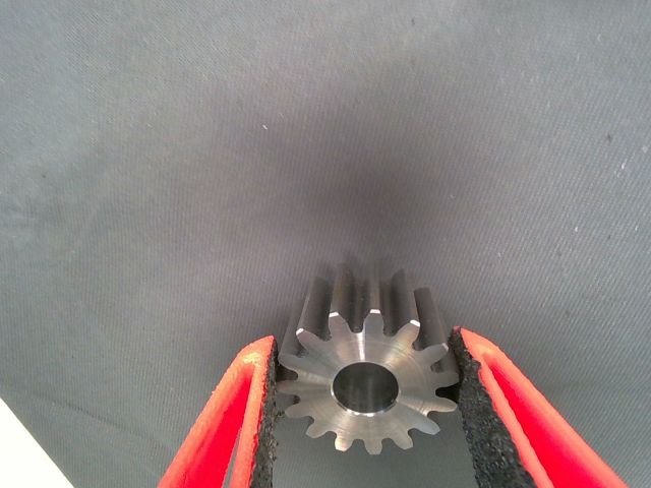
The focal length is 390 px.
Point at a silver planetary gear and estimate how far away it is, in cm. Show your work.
Pixel: (364, 353)
Opposite edges: (280, 354), (455, 367)
Apparent span = sqrt((455 - 280)^2 + (367 - 354)^2) = 175 px
Real span: about 3.8 cm
Depth = focal length * real span / apparent span = 390 * 3.8 / 175 = 8.5 cm
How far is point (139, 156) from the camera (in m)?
0.117
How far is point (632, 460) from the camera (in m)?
0.140
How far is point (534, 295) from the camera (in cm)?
12.1
